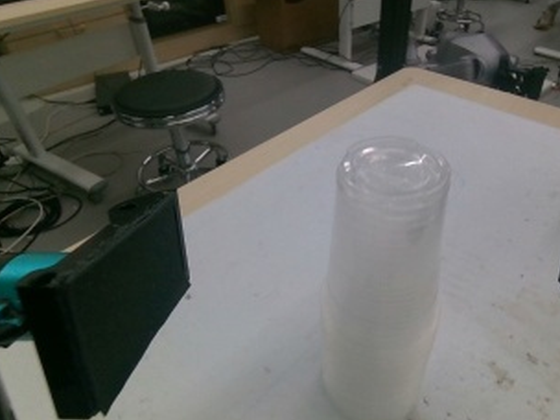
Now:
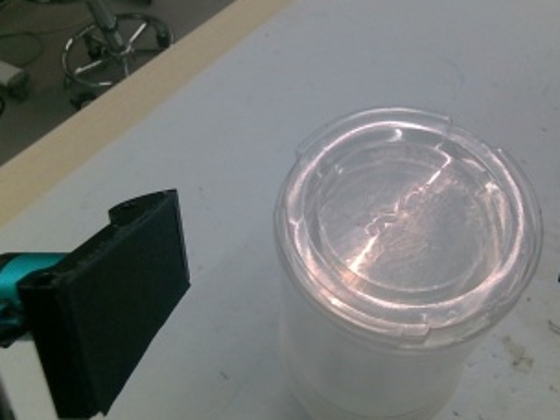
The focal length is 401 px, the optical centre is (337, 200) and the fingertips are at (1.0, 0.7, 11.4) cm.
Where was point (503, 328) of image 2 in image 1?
[490, 356]
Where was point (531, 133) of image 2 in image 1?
[516, 222]
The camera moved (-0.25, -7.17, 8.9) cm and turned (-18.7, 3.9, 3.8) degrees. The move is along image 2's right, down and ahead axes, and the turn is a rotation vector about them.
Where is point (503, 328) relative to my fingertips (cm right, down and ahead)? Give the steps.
Match in image 1: (490, 356)
Lens distortion: small
Corrected for the turn = (490, 356) rotated by (18.7, -3.9, -3.8) degrees = (456, 208)
Disparity in y = 208 - 328 = -120 px
Pixels from centre = 208 - 200 = 8 px
Depth = (focal length * move down - pixels from centre * move ahead) / disparity = (401 * (-7.17) - 8 * 8.9) / (-120) = (-2875.17 - 71.2) / (-120) = -2946.37 / (-120) = 24.6 cm
Right of the camera = (x - centre x) * depth / focal length = (503 - 337) * 24.6 / 401 = 10.2 cm
Down from the camera = (y - centre y) * depth / focal length = (328 - 200) * 24.6 / 401 = 7.9 cm
From the fingertips = (right, down, depth) - fingertips = (10.2, 7.9, 24.6) - (1.0, 0.7, 11.4) = (9.2, 7.2, 13.2) cm
If I closed now, would that point be between the fingertips? no
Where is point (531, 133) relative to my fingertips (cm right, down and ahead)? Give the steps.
Match in image 1: (516, 222)
Lens distortion: small
Corrected for the turn = (516, 222) rotated by (18.7, -3.9, -3.8) degrees = (487, 78)
Disparity in y = 78 - 133 = -55 px
Pixels from centre = 78 - 200 = -122 px
Depth = (focal length * move down - pixels from centre * move ahead) / disparity = (401 * (-7.17) - (-122) * 8.9) / (-55) = (-2875.17 - (-1085.8)) / (-55) = -1789.37 / (-55) = 32.5 cm
Right of the camera = (x - centre x) * depth / focal length = (531 - 337) * 32.5 / 401 = 15.7 cm
Down from the camera = (y - centre y) * depth / focal length = (133 - 200) * 32.5 / 401 = -5.4 cm
From the fingertips = (right, down, depth) - fingertips = (15.7, -5.4, 32.5) - (1.0, 0.7, 11.4) = (14.7, -6.1, 21.1) cm
If I closed now, would that point be between the fingertips? no
